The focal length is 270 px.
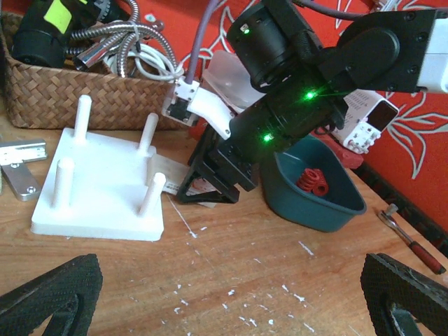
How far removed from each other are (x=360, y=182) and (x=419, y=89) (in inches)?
20.64

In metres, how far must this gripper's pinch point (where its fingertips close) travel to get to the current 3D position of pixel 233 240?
0.255

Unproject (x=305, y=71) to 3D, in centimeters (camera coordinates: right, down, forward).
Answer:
(7.1, -9.2, 25.0)

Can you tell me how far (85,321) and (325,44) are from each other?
841mm

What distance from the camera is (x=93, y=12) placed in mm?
407

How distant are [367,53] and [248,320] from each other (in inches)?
10.22

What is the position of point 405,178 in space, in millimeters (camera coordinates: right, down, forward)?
(464, 18, 711)

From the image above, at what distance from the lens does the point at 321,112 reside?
25.3 centimetres

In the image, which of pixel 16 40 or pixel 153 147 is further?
pixel 153 147

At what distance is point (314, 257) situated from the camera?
0.385 meters

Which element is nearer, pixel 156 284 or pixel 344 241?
pixel 156 284

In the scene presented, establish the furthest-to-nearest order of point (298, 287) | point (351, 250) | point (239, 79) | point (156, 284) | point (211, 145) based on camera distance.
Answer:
point (239, 79) > point (351, 250) > point (298, 287) > point (211, 145) > point (156, 284)

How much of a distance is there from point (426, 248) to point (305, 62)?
529 mm

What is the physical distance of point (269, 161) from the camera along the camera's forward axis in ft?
1.479

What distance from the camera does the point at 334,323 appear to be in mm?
309

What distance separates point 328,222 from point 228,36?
0.989ft

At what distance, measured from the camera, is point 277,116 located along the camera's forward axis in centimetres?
26.5

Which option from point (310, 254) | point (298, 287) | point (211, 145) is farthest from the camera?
point (310, 254)

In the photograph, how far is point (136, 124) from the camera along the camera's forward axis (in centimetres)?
41.9

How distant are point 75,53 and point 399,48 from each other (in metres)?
0.389

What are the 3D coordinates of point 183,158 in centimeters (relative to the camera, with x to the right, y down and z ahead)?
(-7.3, -1.9, 43.5)

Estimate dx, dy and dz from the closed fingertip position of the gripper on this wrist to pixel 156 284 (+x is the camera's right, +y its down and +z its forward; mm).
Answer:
(-69, 73, 162)

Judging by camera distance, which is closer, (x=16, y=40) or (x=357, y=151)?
(x=16, y=40)

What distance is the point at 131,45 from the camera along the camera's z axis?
39.9 cm

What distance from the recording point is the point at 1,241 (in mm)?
227

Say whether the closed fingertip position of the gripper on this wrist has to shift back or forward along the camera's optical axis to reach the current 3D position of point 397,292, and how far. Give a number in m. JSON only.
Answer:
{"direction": "back", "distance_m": 0.021}

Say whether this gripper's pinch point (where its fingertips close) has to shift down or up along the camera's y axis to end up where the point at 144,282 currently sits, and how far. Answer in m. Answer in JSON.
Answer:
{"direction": "down", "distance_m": 0.069}
